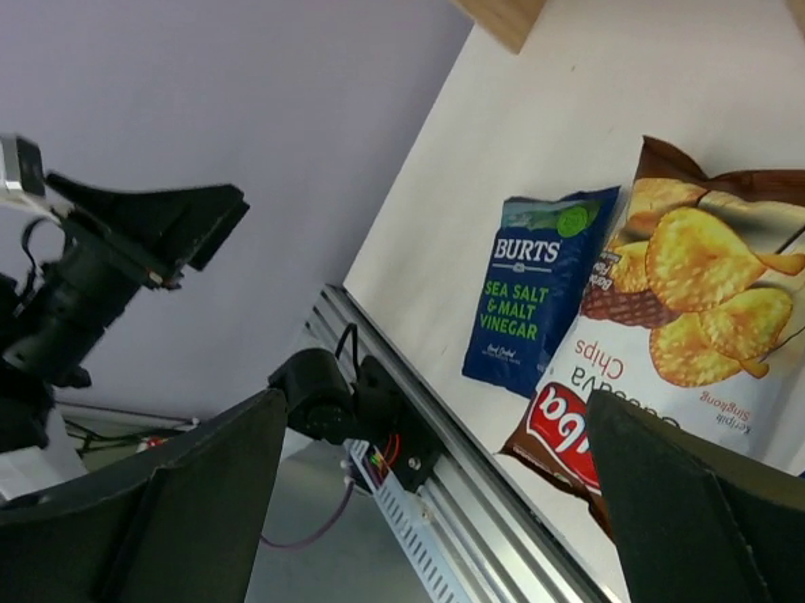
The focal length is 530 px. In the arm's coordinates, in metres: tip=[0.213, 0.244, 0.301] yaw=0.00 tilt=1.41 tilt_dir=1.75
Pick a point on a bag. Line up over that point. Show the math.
Bag: at (547, 245)
Going straight down, the gripper lands at: (788, 500)
Error right in the picture: about -0.123 m
Error up in the picture: about 0.235 m
Picture right, in the arm's axes = (cos(yaw), sin(yaw)) = (cos(0.00), sin(0.00)) = (1.000, 0.000)
Picture up, in the arm's axes = (-sin(yaw), cos(yaw)) = (0.000, 1.000)
Move = error right * picture right + error up * picture up = -0.123 * (1.000, 0.000) + 0.235 * (0.000, 1.000) = (-0.123, 0.235) m
New position = tip + move = (0.213, 0.244) + (-0.123, 0.235) = (0.090, 0.479) m
Distance to move = sqrt((-0.123)^2 + 0.235^2) = 0.265 m
Lined up before the move (within 0.02 m)? 0.265 >= 0.02, so no
